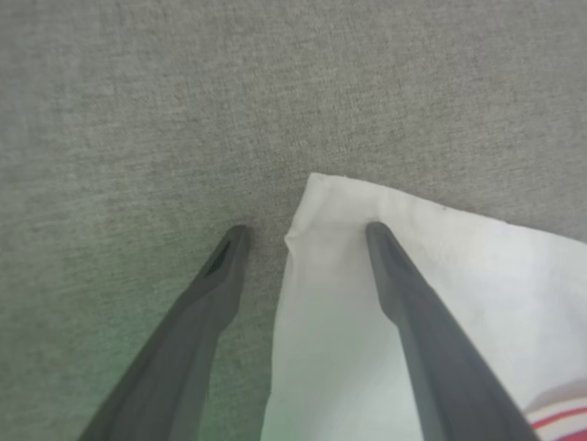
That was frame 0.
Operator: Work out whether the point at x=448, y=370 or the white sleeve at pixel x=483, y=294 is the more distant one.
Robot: white sleeve at pixel x=483, y=294
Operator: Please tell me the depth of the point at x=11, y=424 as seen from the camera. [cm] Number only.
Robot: 9.7
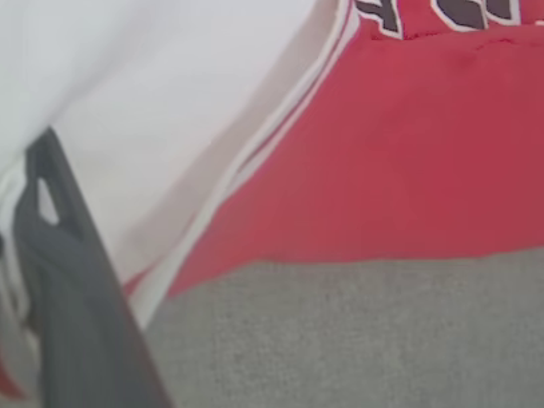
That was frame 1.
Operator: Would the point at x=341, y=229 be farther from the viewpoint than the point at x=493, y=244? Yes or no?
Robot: no
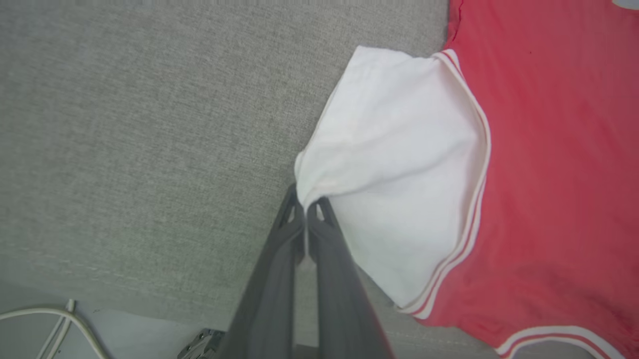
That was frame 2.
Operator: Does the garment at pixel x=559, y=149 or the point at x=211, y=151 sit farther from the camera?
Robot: garment at pixel x=559, y=149
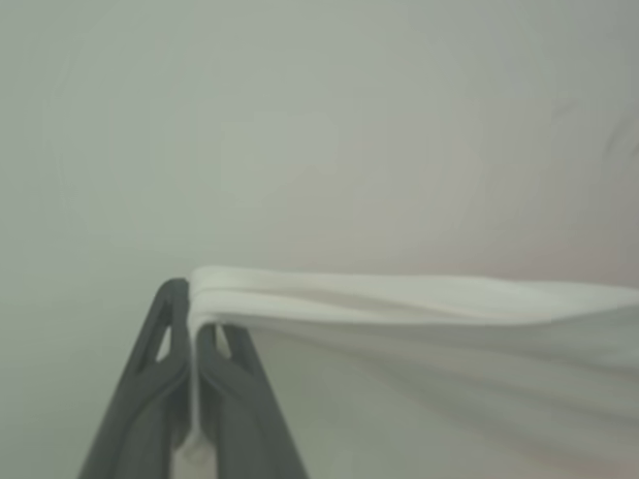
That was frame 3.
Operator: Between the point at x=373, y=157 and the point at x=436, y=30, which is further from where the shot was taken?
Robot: point at x=436, y=30
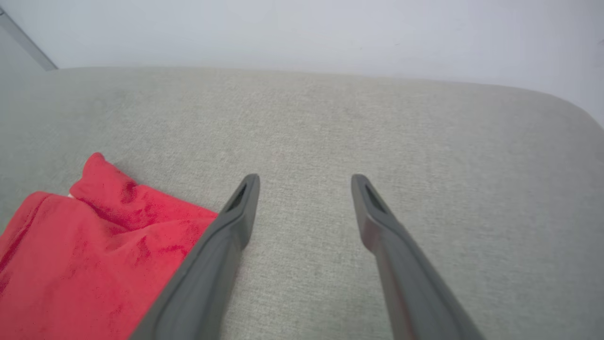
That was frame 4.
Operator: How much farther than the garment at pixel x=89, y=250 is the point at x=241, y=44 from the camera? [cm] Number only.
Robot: 34.4
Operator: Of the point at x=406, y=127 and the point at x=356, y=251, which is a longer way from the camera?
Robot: point at x=406, y=127
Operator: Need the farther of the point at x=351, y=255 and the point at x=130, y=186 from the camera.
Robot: point at x=130, y=186
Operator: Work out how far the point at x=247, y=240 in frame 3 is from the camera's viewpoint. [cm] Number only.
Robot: 17.9
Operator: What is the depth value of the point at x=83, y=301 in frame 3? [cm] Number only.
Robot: 17.4
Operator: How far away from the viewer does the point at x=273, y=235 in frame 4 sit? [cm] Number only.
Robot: 20.6
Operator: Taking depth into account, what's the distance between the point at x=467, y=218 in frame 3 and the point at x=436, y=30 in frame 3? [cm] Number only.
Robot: 10.9
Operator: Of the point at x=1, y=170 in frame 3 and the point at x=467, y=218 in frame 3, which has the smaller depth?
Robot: point at x=1, y=170 in frame 3
